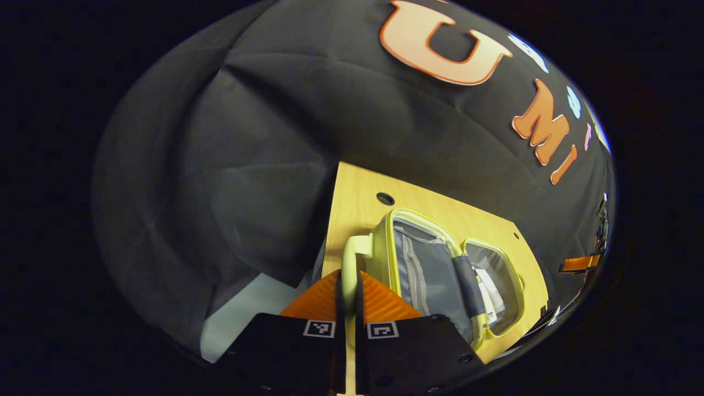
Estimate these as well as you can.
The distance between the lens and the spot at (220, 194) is 40.7 centimeters.
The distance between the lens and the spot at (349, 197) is 45.4 centimeters.
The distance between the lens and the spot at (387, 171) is 59.1 centimeters.
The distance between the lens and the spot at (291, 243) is 66.1 centimeters.
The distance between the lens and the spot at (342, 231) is 34.9 centimeters.
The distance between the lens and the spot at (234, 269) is 58.6 centimeters.
